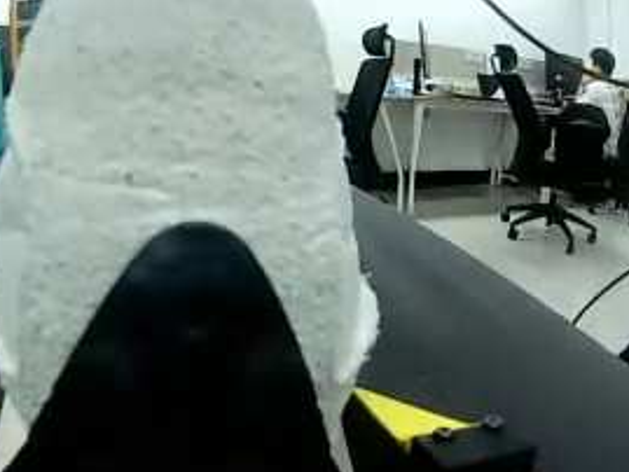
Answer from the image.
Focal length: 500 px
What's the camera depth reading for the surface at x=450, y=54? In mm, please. 3454 millimeters
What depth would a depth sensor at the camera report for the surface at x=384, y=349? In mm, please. 186 millimeters
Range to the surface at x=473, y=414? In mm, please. 149 millimeters
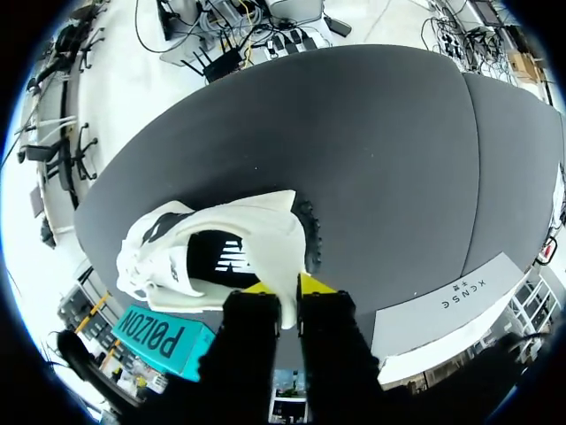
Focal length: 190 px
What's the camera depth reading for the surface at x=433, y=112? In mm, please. 149 millimeters
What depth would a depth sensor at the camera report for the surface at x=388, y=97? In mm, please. 156 millimeters
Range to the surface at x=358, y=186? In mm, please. 198 millimeters
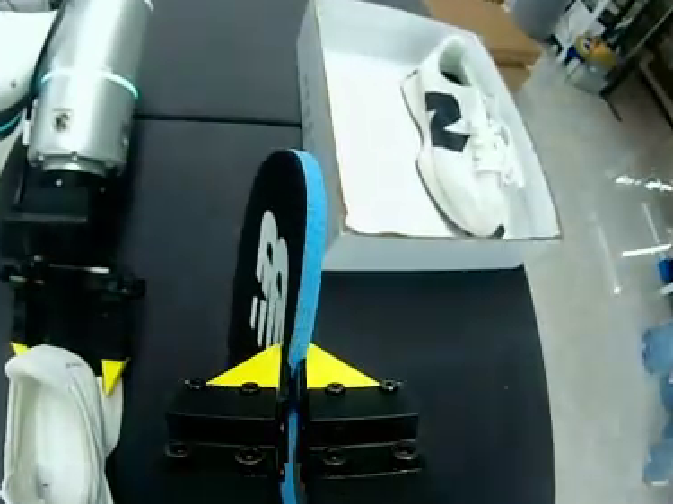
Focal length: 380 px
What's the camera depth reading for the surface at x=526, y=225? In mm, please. 431 millimeters
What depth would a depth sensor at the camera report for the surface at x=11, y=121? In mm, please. 267 millimeters
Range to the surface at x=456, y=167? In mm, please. 450 millimeters
